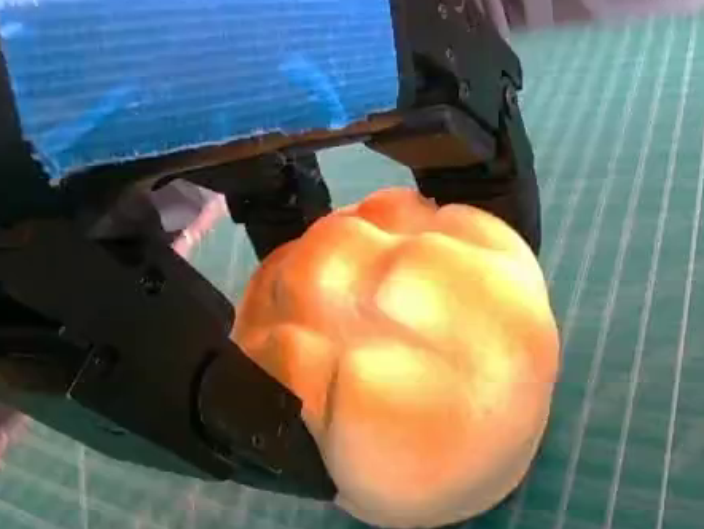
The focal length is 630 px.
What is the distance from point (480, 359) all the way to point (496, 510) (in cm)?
4.1

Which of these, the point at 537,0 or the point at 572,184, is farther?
the point at 537,0

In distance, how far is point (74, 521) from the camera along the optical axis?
177mm

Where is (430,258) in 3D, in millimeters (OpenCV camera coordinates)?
(16, -1, 122)

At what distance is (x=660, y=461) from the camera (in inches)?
5.15

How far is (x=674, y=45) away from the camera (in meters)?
0.25

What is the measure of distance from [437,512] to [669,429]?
57mm

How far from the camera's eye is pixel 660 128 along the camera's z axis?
21.4 cm

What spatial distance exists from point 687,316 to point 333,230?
0.10 meters

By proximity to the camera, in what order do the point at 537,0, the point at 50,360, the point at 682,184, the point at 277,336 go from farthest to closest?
the point at 537,0
the point at 682,184
the point at 277,336
the point at 50,360

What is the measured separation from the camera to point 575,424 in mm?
144

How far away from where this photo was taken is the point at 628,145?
0.700ft

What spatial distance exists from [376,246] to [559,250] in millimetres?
87

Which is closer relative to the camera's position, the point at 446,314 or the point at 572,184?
the point at 446,314

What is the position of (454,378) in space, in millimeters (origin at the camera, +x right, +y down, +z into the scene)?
(19, 21, 116)

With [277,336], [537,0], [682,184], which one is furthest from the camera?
[537,0]

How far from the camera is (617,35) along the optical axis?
275mm

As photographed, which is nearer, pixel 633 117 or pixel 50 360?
pixel 50 360

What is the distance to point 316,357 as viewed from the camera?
114mm

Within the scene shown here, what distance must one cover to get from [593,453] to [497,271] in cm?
5.0

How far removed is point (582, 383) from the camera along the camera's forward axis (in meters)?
0.15

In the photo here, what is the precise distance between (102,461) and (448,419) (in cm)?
12.1

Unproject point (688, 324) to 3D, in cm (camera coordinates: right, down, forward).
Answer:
(8.5, 1.5, 15.2)
